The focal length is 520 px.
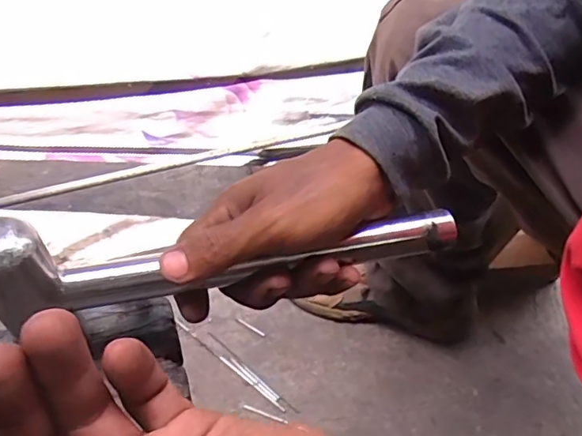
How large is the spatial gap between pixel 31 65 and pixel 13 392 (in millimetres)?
850

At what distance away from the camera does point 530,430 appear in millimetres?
677

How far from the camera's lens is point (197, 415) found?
0.189 meters

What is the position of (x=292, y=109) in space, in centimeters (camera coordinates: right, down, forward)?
(0.3, -15.3, 73.3)

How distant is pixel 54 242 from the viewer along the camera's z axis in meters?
0.831

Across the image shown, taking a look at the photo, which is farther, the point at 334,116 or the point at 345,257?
the point at 334,116

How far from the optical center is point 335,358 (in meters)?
0.734

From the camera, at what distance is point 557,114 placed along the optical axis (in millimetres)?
366

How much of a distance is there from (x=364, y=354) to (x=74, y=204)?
53.8 centimetres

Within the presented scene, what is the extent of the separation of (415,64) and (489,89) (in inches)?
1.80

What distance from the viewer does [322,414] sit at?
688 millimetres

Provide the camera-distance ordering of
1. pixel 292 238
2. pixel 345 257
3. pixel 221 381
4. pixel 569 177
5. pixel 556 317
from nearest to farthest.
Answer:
pixel 292 238
pixel 345 257
pixel 569 177
pixel 221 381
pixel 556 317

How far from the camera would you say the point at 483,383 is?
2.357 ft

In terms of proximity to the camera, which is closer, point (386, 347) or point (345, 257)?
point (345, 257)

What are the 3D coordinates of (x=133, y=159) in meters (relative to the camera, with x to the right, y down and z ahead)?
(-0.233, -0.087, 0.770)

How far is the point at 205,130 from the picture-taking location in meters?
0.747

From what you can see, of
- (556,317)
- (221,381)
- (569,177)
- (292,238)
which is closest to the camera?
(292,238)

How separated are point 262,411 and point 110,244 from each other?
37.2 cm

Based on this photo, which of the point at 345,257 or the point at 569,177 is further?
the point at 569,177

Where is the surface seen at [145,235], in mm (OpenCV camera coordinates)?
(-240, 29, 863)

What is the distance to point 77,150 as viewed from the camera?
2.495ft

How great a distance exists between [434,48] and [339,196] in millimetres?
121

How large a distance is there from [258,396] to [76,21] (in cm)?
61.0
